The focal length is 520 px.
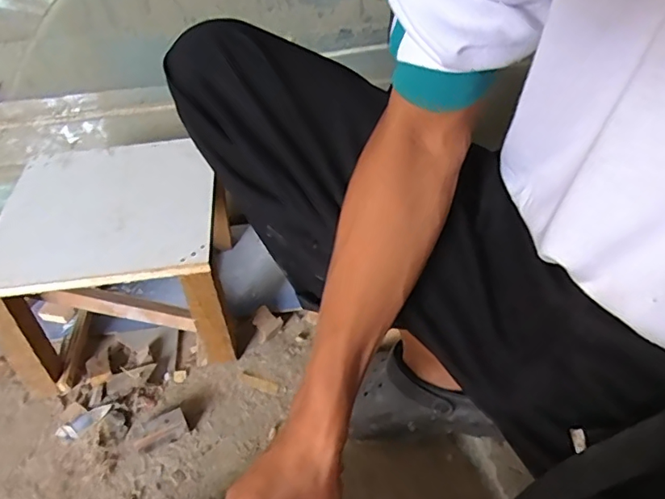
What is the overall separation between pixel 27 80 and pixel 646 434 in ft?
3.320

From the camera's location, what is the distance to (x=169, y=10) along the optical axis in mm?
889

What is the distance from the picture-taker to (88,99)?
92.9cm

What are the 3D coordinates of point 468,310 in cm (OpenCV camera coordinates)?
(11.1, 5.0, 43.4)

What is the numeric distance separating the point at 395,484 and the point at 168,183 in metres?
0.492

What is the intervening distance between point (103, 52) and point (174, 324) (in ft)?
1.731

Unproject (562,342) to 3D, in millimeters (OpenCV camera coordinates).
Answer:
(157, 64, 363)

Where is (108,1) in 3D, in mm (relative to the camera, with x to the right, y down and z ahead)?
(-388, -429, 872)

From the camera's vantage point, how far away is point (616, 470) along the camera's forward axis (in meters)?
0.319

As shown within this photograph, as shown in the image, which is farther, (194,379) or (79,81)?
(79,81)

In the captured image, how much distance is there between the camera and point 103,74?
0.924m

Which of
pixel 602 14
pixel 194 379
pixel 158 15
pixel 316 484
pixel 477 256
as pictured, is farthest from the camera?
pixel 158 15

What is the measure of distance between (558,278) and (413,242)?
0.100 metres

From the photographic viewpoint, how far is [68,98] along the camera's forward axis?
918mm

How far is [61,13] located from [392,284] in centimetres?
80.3

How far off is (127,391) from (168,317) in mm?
111

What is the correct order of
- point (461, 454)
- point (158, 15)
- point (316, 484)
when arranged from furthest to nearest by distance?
point (158, 15) → point (461, 454) → point (316, 484)

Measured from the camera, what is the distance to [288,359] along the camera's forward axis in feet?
2.446

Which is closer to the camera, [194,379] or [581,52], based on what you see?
[581,52]

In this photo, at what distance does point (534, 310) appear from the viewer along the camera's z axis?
1.248 ft

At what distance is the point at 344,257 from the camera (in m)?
0.383

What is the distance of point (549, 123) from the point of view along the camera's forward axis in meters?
0.314

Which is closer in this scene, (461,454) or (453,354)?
(453,354)
